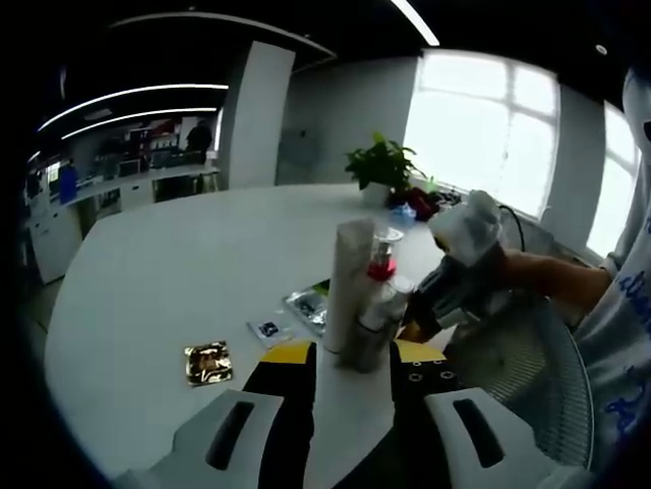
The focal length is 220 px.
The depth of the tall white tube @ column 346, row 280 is 19 cm.
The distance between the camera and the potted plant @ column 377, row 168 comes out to 95 cm.
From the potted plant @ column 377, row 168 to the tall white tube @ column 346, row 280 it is 88 cm.
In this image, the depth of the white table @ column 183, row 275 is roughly 34 cm.
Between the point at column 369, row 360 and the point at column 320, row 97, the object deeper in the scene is the point at column 320, row 97.
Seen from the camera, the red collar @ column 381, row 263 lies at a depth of 23 cm.
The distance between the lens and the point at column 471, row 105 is 159 cm.
